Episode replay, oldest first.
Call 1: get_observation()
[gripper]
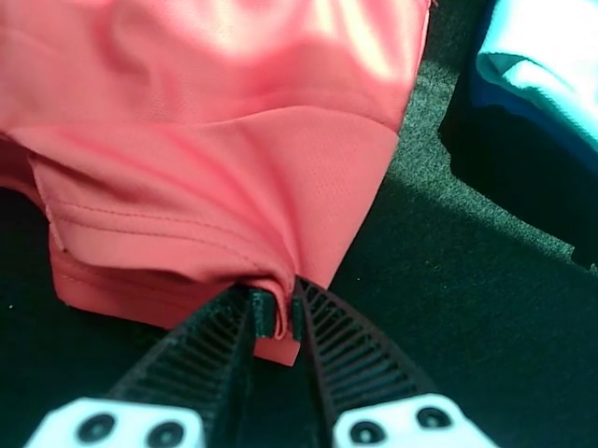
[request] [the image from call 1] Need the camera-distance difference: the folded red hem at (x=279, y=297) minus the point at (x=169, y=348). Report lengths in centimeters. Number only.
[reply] 3.2
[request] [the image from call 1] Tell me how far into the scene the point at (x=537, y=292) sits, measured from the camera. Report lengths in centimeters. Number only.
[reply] 22.9
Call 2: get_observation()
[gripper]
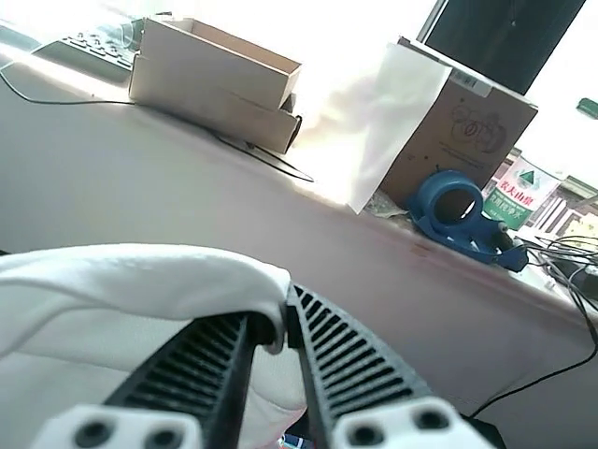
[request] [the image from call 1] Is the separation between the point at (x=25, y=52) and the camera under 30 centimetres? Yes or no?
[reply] yes
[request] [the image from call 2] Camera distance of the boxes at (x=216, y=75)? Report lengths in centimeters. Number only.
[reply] 55.2
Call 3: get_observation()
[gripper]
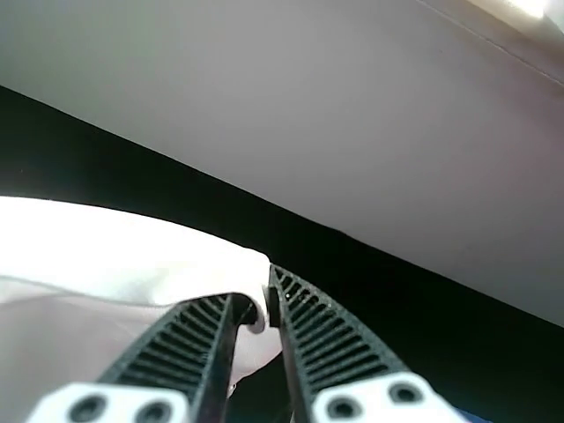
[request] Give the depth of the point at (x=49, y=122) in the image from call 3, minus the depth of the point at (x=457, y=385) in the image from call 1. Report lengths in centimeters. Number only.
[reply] 18.3
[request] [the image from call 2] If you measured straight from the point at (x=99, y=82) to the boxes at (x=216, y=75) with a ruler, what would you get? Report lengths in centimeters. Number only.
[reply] 15.3
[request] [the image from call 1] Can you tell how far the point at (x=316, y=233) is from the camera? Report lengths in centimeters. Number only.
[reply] 16.2
